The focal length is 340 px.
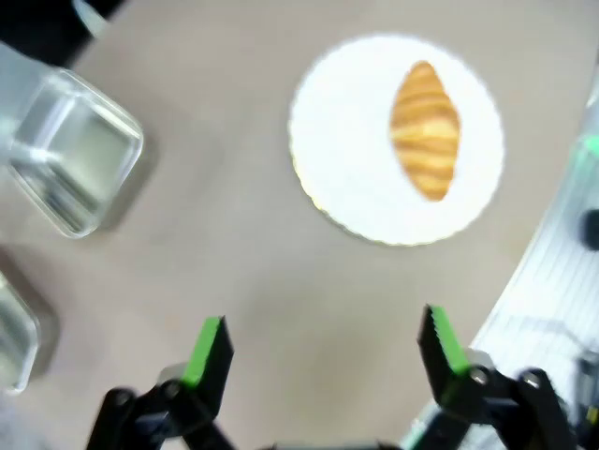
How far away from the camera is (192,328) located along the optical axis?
329 millimetres

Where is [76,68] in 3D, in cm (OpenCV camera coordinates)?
(-29.0, -20.9, 33.8)

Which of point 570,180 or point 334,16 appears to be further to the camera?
point 570,180

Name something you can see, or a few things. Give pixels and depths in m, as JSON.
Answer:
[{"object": "bread", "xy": [425, 129], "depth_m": 0.292}]

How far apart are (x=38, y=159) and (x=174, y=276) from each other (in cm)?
23.4

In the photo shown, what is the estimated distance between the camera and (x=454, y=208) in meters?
0.316

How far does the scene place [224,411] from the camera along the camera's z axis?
0.329 m

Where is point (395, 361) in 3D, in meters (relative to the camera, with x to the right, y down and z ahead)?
(0.099, 0.136, 0.325)

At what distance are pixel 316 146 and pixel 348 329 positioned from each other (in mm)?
182

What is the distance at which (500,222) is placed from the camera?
1.068 ft

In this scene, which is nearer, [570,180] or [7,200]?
[7,200]

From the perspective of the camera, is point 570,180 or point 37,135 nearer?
point 37,135

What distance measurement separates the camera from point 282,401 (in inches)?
12.86

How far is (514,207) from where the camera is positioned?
32.5cm

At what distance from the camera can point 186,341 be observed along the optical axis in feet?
1.079

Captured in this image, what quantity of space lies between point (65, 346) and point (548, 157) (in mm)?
631

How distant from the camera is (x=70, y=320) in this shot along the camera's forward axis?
0.332 meters

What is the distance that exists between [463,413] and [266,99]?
0.324 meters
